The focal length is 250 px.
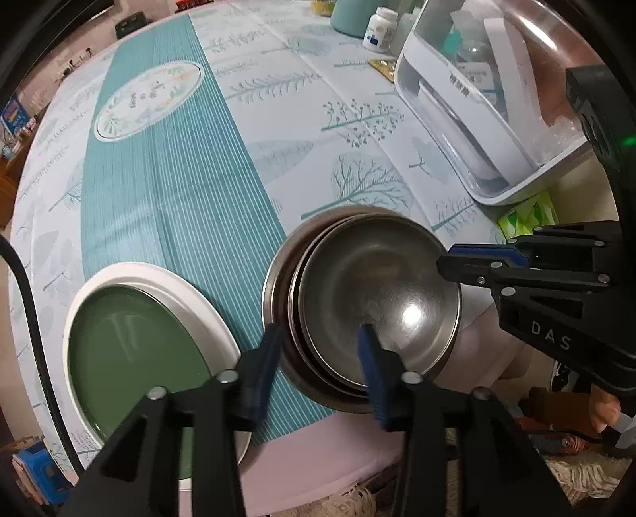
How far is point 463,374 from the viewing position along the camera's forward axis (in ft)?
0.685

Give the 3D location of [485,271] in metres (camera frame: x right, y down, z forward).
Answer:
(0.091, 0.001, 0.110)

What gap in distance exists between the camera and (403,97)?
0.907 ft

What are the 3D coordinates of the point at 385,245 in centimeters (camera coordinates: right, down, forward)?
(4.3, -1.5, 15.0)

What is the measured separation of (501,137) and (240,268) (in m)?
0.278

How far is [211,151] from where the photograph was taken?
0.225m

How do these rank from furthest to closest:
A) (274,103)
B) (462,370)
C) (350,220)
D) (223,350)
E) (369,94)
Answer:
(369,94)
(274,103)
(462,370)
(223,350)
(350,220)

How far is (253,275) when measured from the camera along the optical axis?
0.204 metres

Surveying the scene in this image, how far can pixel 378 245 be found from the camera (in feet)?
0.491

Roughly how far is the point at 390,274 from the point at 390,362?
7.5 centimetres

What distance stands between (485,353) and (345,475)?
0.198 metres

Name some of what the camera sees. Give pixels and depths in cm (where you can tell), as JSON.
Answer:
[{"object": "white-rimmed plate", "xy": [191, 298], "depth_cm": 17.5}, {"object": "round green plate", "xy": [131, 354], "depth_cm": 14.7}, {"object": "clear plastic storage box", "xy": [477, 131]}, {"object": "shiny round stainless-steel bowl", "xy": [378, 302], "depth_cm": 15.1}]

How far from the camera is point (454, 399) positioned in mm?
66

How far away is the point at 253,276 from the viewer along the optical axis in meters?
0.204

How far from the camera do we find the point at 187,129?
228 millimetres

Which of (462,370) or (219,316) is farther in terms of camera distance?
(462,370)

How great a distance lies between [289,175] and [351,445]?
0.266 m

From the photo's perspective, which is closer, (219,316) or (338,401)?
(338,401)
